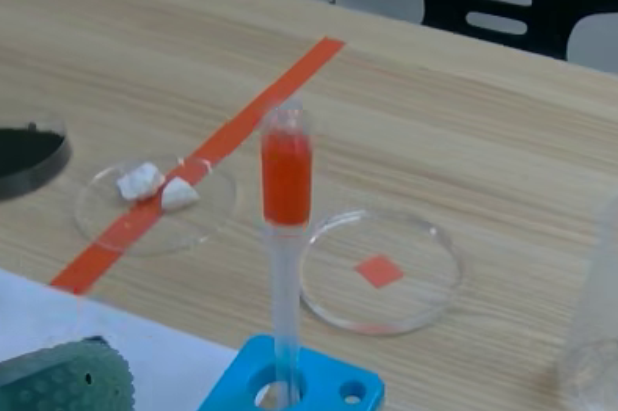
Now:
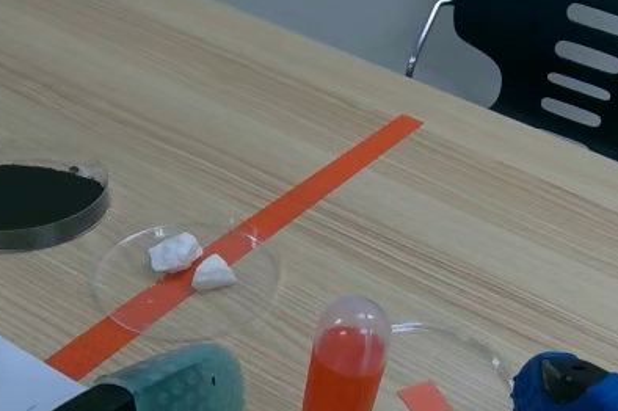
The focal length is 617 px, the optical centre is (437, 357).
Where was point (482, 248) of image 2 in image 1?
[414, 143]
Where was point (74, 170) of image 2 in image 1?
[32, 126]
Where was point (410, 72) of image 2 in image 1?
[332, 0]
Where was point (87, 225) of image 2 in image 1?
[55, 170]
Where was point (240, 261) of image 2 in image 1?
[200, 182]
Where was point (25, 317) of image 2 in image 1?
[21, 253]
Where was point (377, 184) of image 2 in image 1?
[311, 101]
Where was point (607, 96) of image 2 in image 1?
[529, 1]
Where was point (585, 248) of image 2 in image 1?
[507, 131]
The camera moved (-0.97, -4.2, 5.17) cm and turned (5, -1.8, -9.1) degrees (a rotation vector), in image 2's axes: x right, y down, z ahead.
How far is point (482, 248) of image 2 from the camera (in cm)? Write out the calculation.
In image 1: (414, 143)
Lens distortion: small
With the camera's turn undone = (414, 143) rotated by (-5, 1.8, 9.1) degrees = (463, 202)
Parallax in y = 202 − 248 = -46 px
Pixels from centre = 202 − 357 = -155 px
Depth = (focal length × move down − pixels from centre × move ahead) / parallax = (617 × (-4.2) − (-155) × 5.17) / (-46) = (-2591.4 − (-801.35)) / (-46) = -1790.05 / (-46) = 38.9 cm
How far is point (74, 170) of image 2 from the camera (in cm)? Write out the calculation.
In image 1: (32, 126)
Lens distortion: too large to triangulate
Depth ≈ 36.1 cm
